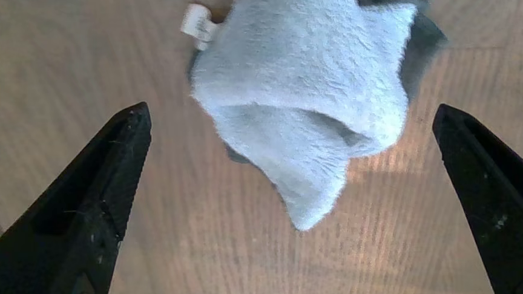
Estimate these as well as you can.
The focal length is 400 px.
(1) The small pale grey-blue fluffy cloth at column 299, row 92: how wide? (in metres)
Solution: 0.105 m.
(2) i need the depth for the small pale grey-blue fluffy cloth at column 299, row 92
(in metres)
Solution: 0.164 m.
